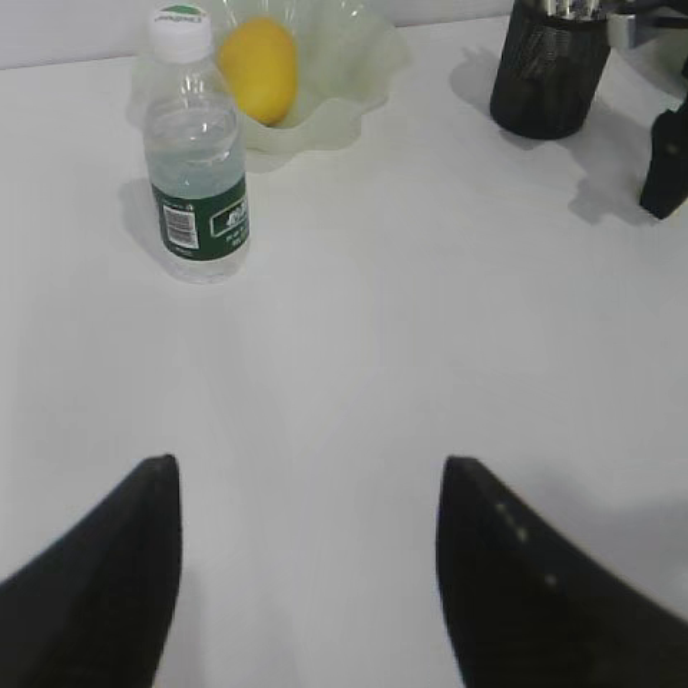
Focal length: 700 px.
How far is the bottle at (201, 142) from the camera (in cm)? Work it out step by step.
Real size ≈ 5.5 cm
Opposite edges: (146, 149), (241, 138)
Apparent size = √((241 − 146)² + (149 − 138)²) = 96 px
Depth = focal length × real size / apparent size = 700 × 5.5 / 96 = 40.1 cm
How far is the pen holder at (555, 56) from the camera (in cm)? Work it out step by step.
Real size ≈ 7.4 cm
Opposite edges: (500, 62), (596, 85)
Apparent size = √((596 − 500)² + (85 − 62)²) = 99 px
Depth = focal length × real size / apparent size = 700 × 7.4 / 99 = 52.3 cm
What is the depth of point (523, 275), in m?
0.48
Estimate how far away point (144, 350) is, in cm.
44.0
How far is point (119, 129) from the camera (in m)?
0.58
